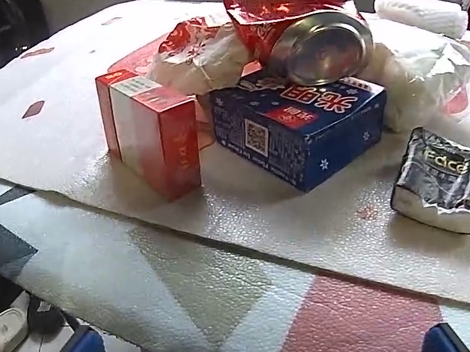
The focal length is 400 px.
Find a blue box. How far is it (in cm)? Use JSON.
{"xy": [303, 130], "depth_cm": 20.1}
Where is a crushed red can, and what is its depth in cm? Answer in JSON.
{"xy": [297, 20], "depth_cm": 19.4}
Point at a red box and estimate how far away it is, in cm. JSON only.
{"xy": [151, 143], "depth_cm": 20.8}
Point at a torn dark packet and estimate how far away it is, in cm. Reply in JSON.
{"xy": [439, 181], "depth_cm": 19.4}
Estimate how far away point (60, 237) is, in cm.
21.3
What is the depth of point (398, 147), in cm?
25.2
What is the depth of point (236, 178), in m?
0.236
